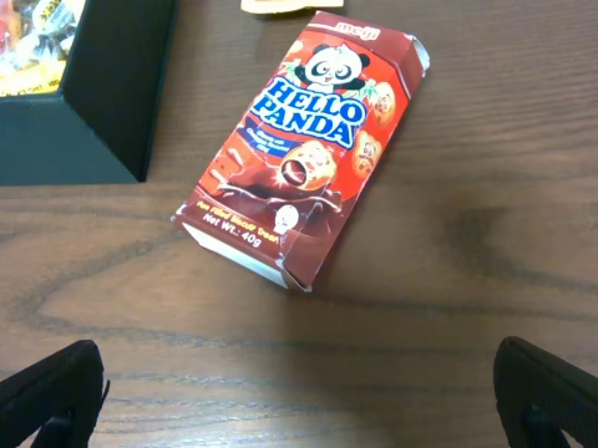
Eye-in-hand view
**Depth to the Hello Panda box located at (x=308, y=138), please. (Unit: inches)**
about 7.4 inches

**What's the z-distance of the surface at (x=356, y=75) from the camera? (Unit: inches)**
about 7.8 inches

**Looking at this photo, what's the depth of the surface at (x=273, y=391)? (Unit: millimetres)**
about 189 millimetres

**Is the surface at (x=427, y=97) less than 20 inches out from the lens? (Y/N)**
Y

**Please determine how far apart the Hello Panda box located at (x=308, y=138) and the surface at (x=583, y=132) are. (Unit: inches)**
about 6.4 inches

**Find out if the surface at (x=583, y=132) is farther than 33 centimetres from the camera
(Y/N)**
N

